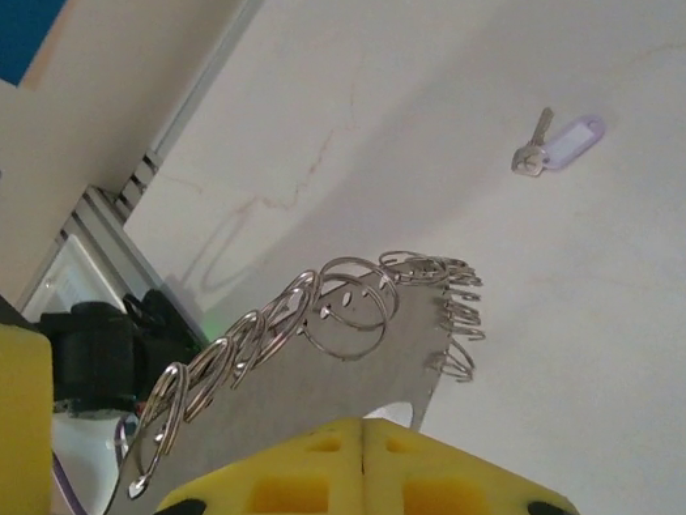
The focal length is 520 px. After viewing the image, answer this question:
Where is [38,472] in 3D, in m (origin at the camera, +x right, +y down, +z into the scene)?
(-0.047, 0.034, 0.081)

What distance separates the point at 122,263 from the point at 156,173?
4.63 inches

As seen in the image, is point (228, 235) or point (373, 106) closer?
point (373, 106)

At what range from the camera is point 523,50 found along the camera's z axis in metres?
0.397

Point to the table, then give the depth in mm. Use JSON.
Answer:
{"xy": [650, 366], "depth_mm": 307}

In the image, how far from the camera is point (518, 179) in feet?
1.236

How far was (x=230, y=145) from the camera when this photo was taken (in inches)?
21.73

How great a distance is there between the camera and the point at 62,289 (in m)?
0.657

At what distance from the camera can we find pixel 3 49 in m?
0.530

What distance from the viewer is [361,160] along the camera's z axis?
45.6 cm

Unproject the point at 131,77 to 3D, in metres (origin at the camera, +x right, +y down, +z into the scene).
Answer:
(-0.258, -0.220, 0.633)

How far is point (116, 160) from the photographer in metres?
0.682

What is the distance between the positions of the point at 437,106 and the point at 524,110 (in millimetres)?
74

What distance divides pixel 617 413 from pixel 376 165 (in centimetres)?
26.3

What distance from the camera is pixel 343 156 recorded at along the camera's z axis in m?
0.468

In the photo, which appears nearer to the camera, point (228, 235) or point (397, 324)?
point (397, 324)

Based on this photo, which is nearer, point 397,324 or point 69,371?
point 397,324

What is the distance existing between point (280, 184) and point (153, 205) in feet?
0.612
